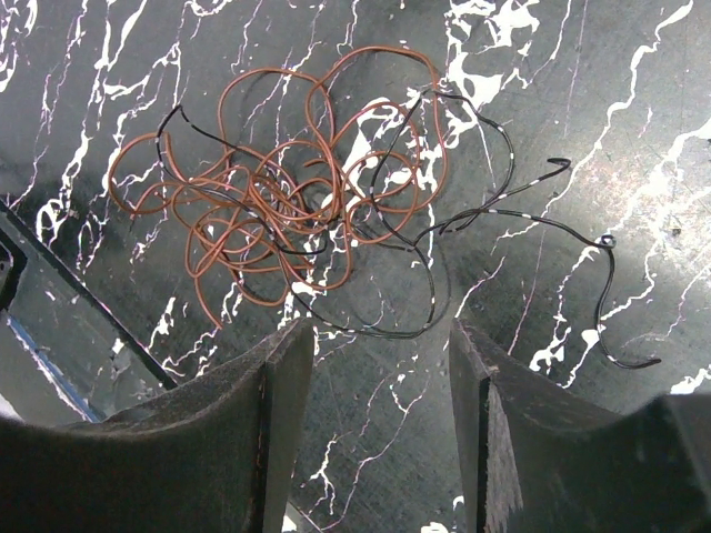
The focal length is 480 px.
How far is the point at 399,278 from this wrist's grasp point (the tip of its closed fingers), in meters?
0.095

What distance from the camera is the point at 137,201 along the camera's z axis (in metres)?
0.329

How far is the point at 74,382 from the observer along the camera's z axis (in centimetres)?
36.8

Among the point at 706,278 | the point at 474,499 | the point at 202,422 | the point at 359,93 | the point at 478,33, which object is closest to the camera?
the point at 202,422

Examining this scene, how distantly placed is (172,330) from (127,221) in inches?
3.17

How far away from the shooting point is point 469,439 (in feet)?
0.328

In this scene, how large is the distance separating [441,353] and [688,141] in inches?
5.52

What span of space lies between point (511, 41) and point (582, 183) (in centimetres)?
7.3

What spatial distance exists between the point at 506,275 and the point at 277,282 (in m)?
0.128

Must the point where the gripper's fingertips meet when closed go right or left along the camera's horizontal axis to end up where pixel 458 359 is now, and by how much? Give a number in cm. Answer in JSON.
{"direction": "right", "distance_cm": 1.8}

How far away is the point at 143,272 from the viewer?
1.078 feet

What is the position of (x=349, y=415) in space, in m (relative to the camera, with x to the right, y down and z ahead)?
(-0.003, 0.080, 0.258)

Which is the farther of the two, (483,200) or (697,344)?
(483,200)

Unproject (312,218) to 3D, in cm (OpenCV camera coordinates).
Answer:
(-2.2, -2.5, 25.7)

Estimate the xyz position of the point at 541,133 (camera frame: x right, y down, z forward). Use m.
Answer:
(0.083, -0.059, 0.207)

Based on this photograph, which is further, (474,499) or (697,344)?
(697,344)

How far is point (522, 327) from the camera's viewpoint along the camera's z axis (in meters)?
0.213

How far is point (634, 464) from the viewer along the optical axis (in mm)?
37

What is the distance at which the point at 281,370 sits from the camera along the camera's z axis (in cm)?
10.9

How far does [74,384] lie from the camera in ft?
1.206

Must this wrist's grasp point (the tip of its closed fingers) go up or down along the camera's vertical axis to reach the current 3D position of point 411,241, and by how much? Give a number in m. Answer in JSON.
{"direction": "up", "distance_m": 0.031}

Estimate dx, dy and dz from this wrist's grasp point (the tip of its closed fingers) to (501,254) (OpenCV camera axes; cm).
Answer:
(6.0, -2.5, 6.8)

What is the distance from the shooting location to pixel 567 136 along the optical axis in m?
0.202

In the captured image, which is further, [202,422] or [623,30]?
[623,30]

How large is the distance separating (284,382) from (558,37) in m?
0.188

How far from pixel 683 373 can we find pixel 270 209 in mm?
213

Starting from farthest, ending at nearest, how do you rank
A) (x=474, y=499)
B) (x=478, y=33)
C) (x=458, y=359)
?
(x=478, y=33) → (x=458, y=359) → (x=474, y=499)
